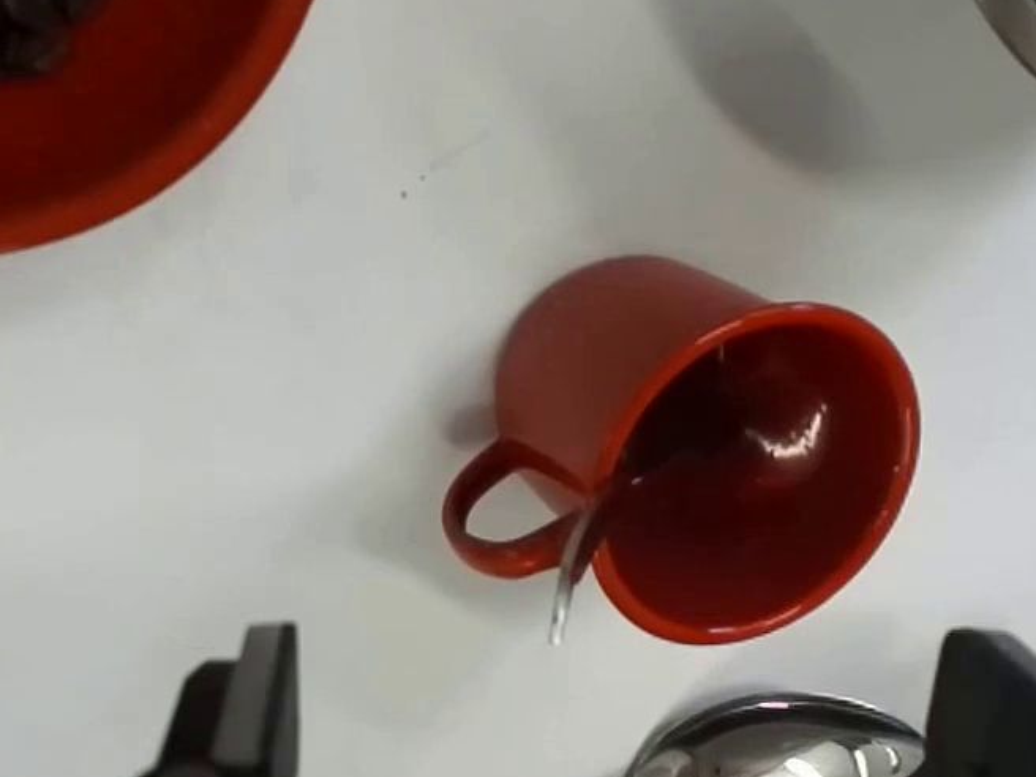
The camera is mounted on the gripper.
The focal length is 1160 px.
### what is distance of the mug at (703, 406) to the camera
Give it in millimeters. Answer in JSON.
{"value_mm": 340}

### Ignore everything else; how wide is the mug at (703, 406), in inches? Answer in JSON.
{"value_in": 4}

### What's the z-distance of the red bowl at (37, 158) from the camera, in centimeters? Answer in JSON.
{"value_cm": 25}

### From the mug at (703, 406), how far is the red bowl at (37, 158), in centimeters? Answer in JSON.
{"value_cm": 19}

